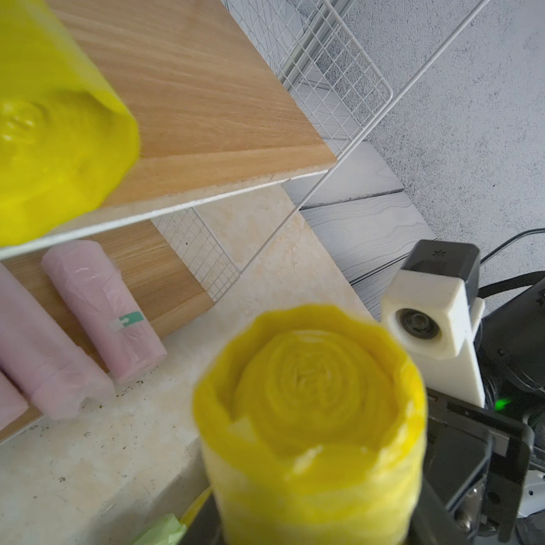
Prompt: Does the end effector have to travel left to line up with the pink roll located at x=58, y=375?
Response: Yep

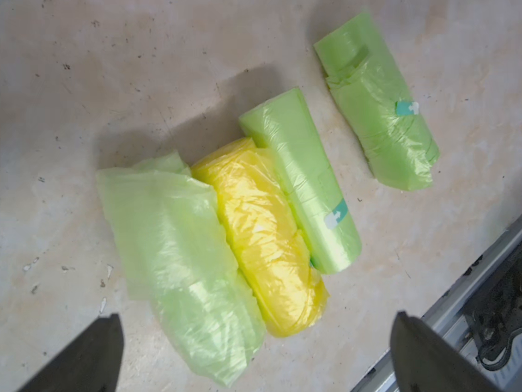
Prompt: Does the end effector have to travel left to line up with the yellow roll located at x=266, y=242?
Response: Nope

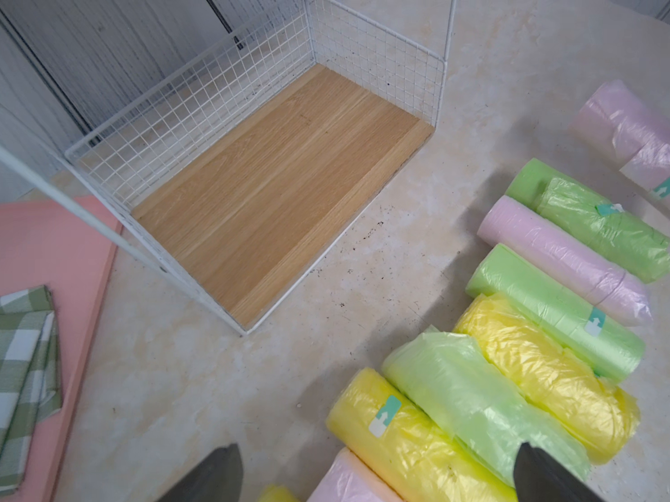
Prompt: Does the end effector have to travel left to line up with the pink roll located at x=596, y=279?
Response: Nope

